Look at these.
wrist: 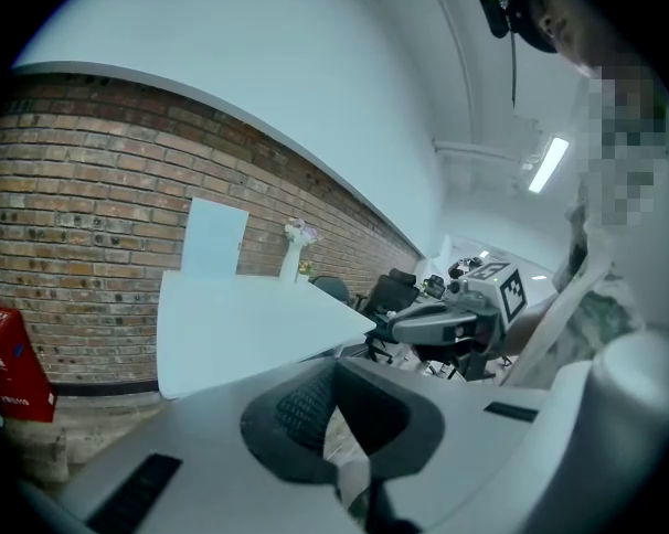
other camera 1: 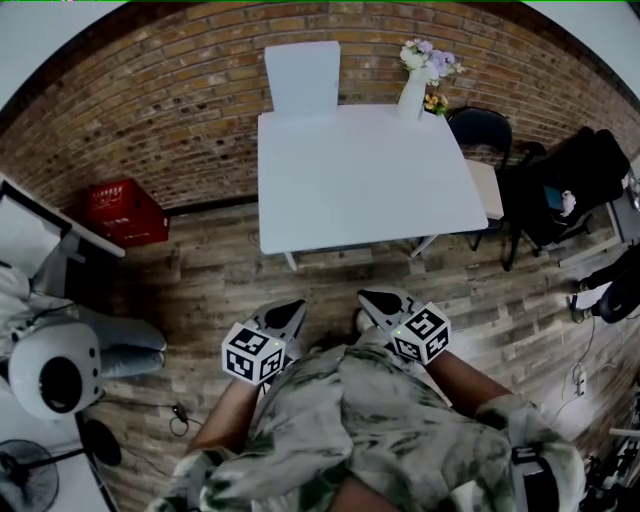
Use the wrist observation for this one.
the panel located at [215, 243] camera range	63 centimeters
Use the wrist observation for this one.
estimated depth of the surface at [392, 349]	201 centimeters
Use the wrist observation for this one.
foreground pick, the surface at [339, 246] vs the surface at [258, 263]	The surface at [258, 263]
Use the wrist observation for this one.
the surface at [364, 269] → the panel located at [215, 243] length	142 centimeters
